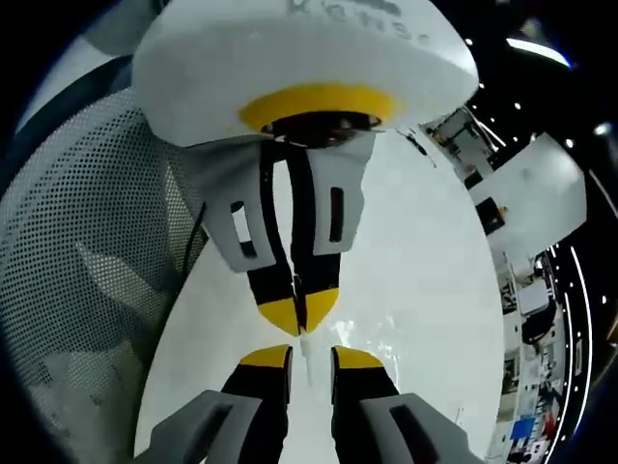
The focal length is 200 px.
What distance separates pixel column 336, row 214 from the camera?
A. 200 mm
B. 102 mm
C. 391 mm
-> B. 102 mm
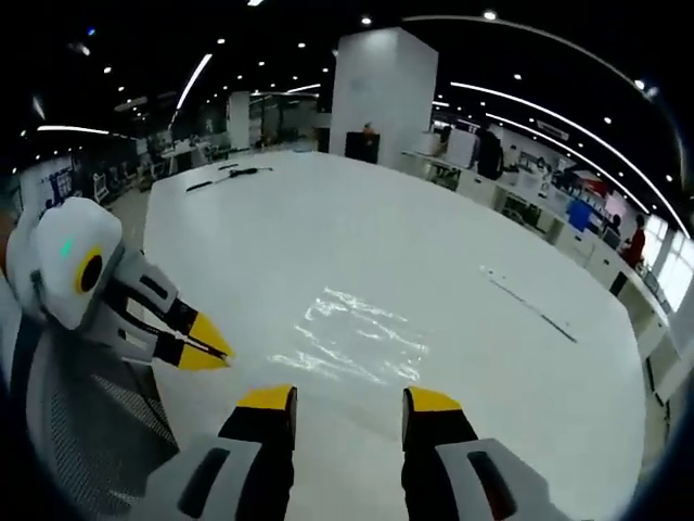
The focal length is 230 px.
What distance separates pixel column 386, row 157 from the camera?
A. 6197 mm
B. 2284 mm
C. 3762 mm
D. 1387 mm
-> B. 2284 mm
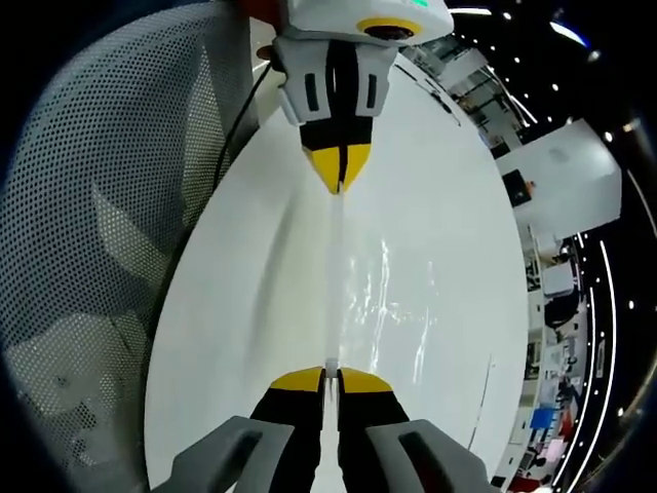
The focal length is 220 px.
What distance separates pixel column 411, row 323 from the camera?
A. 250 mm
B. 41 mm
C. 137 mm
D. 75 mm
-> A. 250 mm
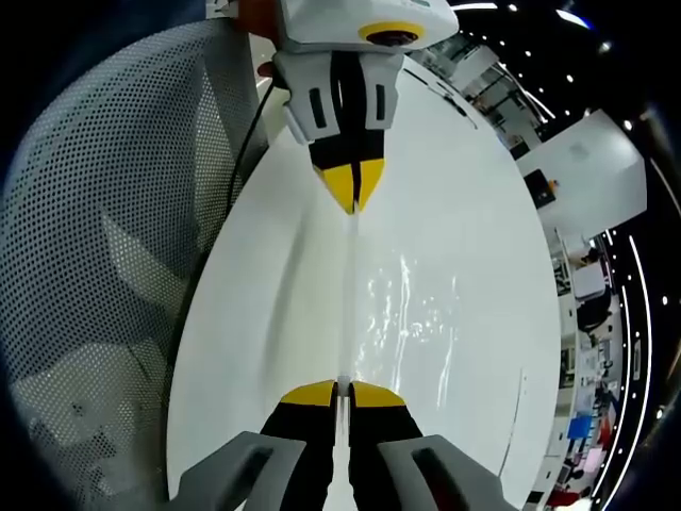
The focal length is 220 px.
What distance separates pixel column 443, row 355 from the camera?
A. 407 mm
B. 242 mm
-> B. 242 mm
